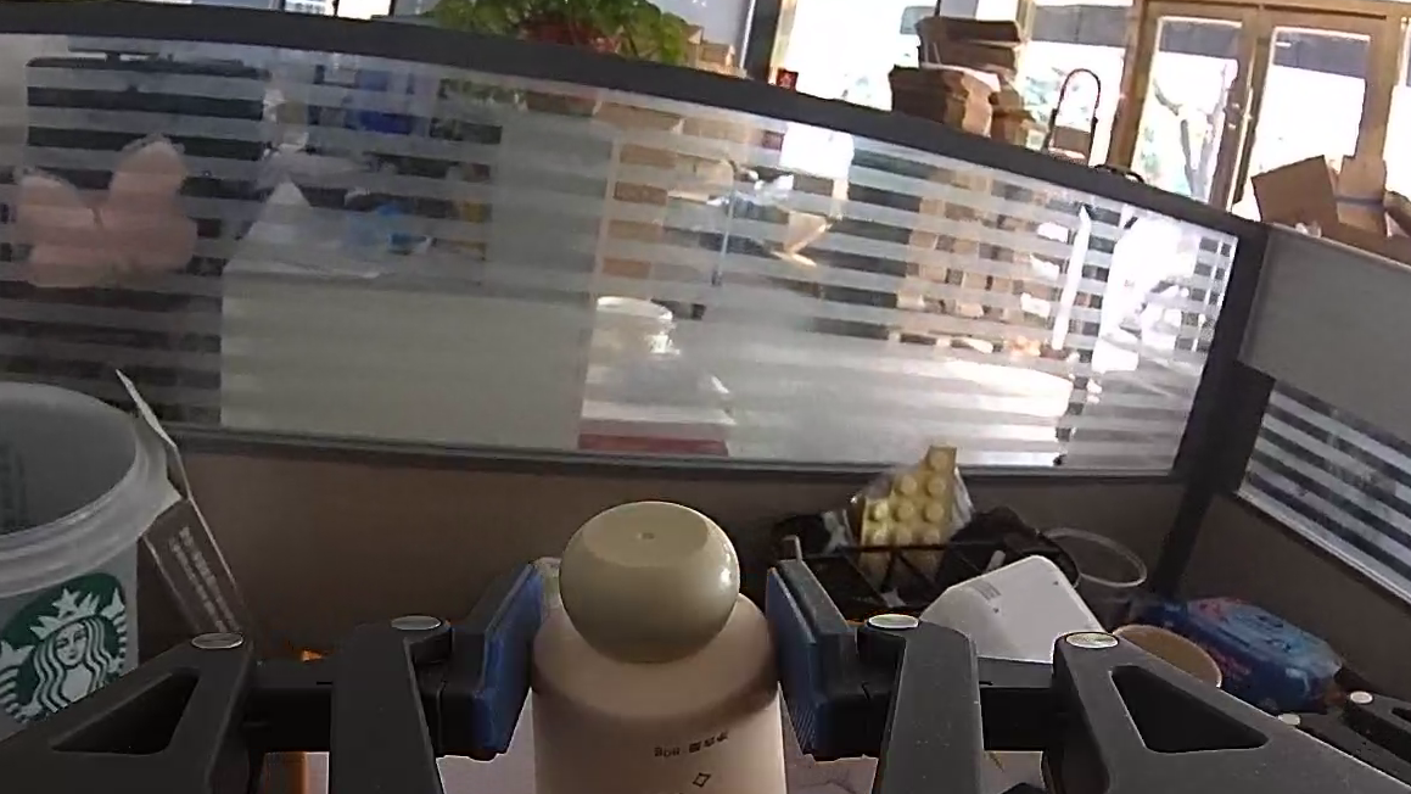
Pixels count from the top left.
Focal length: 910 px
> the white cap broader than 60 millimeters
Nope
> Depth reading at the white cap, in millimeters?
About 117 millimeters
